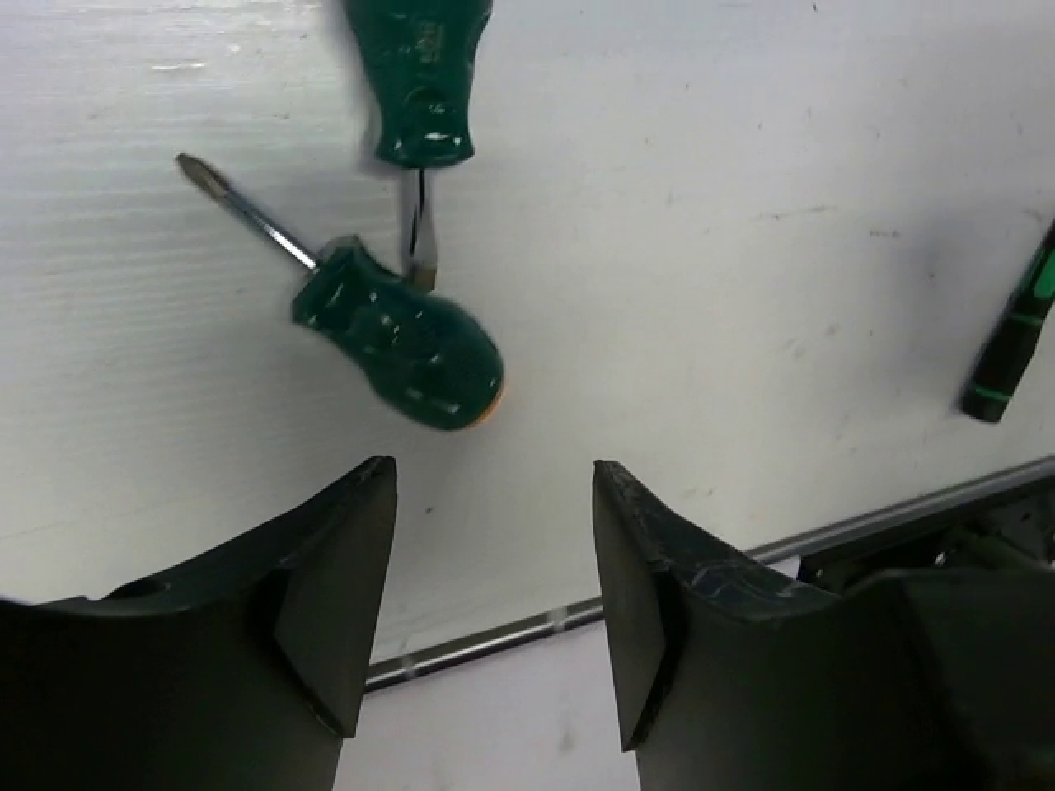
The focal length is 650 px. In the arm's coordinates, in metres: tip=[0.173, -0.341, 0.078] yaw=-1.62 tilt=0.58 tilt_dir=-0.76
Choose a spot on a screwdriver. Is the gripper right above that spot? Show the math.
Screwdriver: at (431, 361)
Spot straight below the gripper: (448, 412)
Error right in the picture: about -0.004 m
Error up in the picture: about 0.015 m
Picture right, in the arm's axes = (cos(yaw), sin(yaw)) = (cos(-1.62), sin(-1.62)) = (-0.049, -0.999)
Picture up, in the arm's axes = (-sin(yaw), cos(yaw)) = (0.999, -0.049)
Move = error right * picture right + error up * picture up = -0.004 * (-0.049, -0.999) + 0.015 * (0.999, -0.049) = (0.015, 0.003) m
Goal = tip + move = (0.173, -0.341) + (0.015, 0.003) = (0.188, -0.338) m
Distance to move = sqrt(0.015^2 + 0.003^2) = 0.015 m
Lined up (within 0.02 m)? 0.015 < 0.02, so yes
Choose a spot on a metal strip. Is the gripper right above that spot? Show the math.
Metal strip: at (404, 668)
Spot straight below the gripper: (448, 412)
Error right in the picture: about -0.015 m
Error up in the picture: about -0.127 m
Picture right, in the arm's axes = (cos(yaw), sin(yaw)) = (cos(-1.62), sin(-1.62)) = (-0.049, -0.999)
Picture up, in the arm's axes = (-sin(yaw), cos(yaw)) = (0.999, -0.049)
Move = error right * picture right + error up * picture up = -0.015 * (-0.049, -0.999) + (-0.127) * (0.999, -0.049) = (-0.126, 0.021) m
Goal = tip + move = (0.173, -0.341) + (-0.126, 0.021) = (0.047, -0.320) m
Distance to move = sqrt((-0.126)^2 + 0.021^2) = 0.128 m
Lined up (within 0.02 m)? 0.128 >= 0.02, so no
